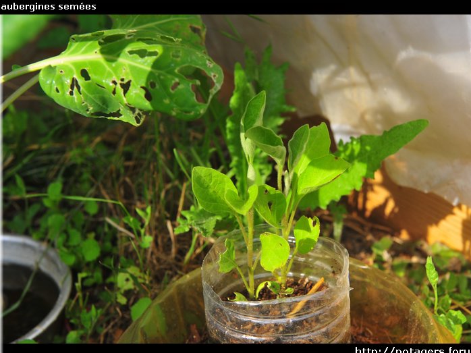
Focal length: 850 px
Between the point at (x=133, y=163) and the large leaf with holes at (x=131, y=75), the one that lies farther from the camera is the point at (x=133, y=163).
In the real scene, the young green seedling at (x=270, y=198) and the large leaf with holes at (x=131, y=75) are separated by one hundred twenty-four millimetres, point to point.
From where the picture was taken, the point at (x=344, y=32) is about six hundred twenty-five millimetres away.
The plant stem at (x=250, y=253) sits five hundred thirty-one millimetres from the camera.
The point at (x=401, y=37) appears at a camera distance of five hundred eighty-seven millimetres.
